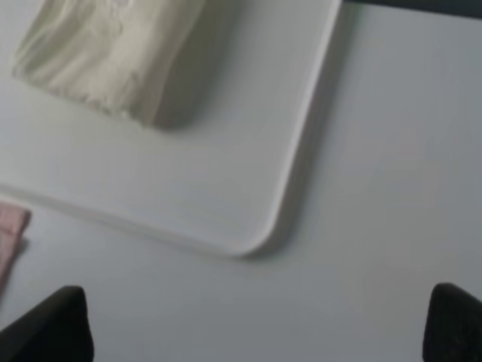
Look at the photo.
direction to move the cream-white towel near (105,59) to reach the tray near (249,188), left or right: right
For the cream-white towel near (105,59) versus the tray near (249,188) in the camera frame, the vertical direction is up.
